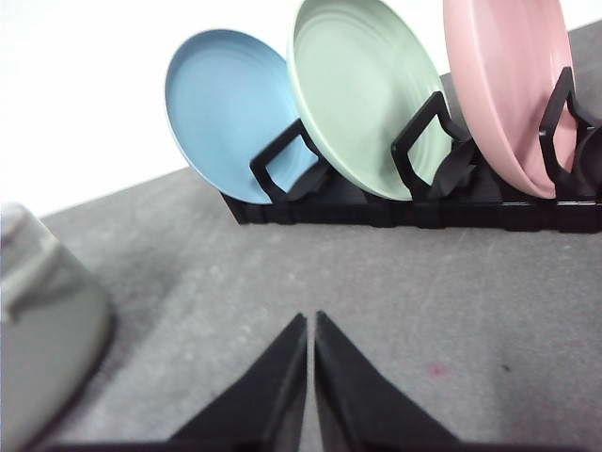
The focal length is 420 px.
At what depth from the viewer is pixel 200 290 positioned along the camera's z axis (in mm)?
431

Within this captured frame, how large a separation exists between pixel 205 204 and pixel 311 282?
12.13 inches

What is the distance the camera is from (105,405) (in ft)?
1.130

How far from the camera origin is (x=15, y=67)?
2.548ft

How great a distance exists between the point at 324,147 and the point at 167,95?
19.8 cm

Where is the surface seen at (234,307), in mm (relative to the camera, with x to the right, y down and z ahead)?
(-67, 74, 382)

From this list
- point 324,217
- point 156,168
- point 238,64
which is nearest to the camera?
point 324,217

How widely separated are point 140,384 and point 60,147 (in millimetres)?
685

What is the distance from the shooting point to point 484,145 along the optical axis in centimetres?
25.9

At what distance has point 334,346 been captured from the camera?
10.2 cm

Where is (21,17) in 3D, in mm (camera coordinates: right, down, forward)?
(-494, -356, 726)

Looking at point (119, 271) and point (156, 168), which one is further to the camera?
point (156, 168)

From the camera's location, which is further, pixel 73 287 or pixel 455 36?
pixel 73 287

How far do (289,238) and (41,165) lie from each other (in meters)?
0.707

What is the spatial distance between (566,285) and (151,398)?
30.2cm

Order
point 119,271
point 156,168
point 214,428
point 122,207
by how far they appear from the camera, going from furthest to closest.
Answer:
point 156,168 → point 122,207 → point 119,271 → point 214,428

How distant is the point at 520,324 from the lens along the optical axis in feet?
0.832

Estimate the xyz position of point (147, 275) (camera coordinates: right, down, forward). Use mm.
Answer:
(-193, 60, 508)

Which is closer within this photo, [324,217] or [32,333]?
[32,333]

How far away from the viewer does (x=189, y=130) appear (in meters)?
0.438

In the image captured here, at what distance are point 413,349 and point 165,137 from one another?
0.681m

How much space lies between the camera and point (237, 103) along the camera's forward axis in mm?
497

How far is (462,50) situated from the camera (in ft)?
0.769
